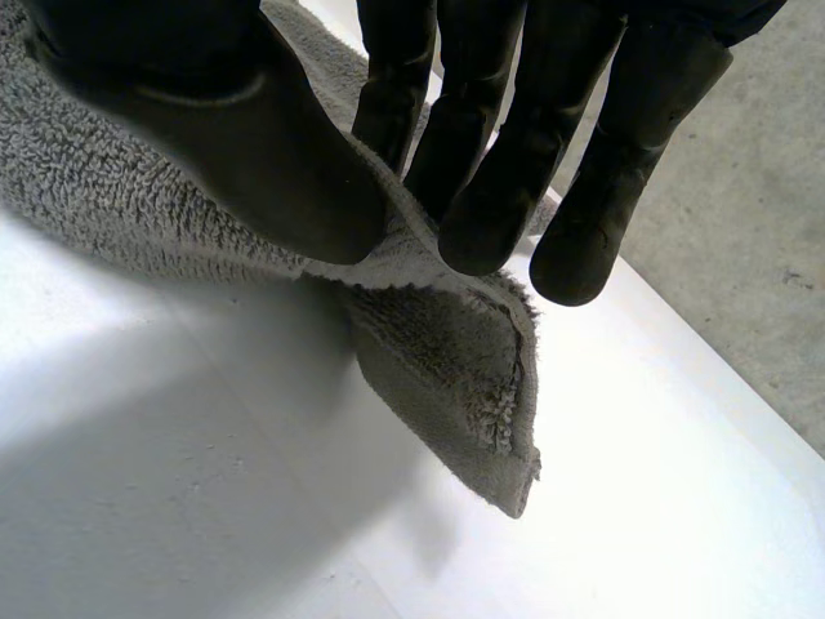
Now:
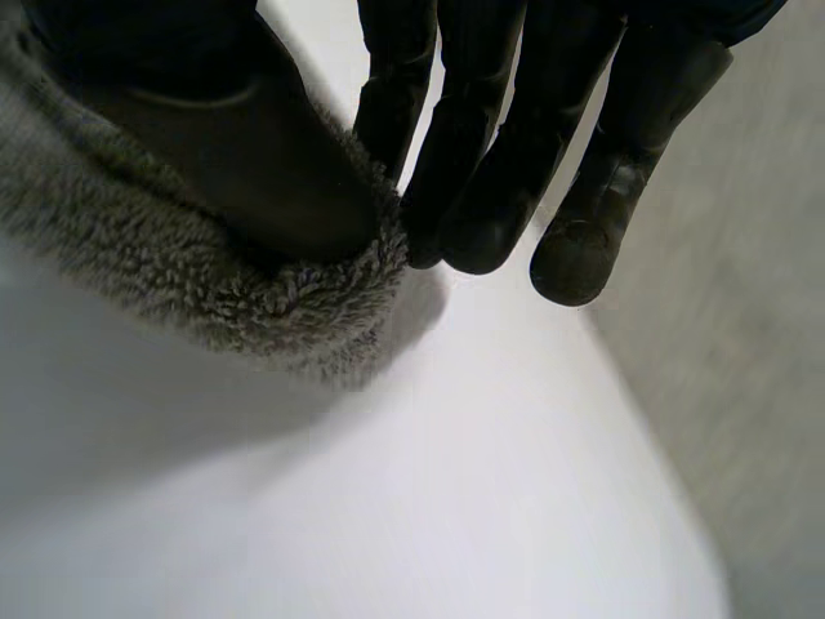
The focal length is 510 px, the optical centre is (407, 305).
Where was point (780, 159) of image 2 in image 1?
[801, 41]
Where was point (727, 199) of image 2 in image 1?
[754, 101]
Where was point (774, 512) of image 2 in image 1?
out of view
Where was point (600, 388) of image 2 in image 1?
[673, 335]
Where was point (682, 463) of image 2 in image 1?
[789, 395]
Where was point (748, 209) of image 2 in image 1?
[780, 104]
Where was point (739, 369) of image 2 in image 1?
[823, 276]
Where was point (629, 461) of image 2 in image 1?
[728, 403]
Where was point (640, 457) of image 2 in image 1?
[738, 397]
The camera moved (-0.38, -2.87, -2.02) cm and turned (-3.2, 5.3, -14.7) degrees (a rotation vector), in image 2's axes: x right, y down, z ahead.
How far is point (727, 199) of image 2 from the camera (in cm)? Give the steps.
Match in image 1: (754, 101)
Lens distortion: small
Without the rotation = (754, 101) rotated by (3.2, -5.3, 14.7) degrees = (736, 167)
Parallax in y = 167 - 199 = -32 px
Pixels from centre = 167 - 305 = -138 px
Depth = (focal length × move down - pixels from centre × move ahead) / parallax = (510 × (-2.87) - (-138) × (-2.02)) / (-32) = (-1463.7 - 278.76) / (-32) = -1742.46 / (-32) = 54.5 cm
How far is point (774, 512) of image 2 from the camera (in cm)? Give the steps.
Match in image 1: out of view, so can't triangulate
Estimated depth ≈ 56.8 cm
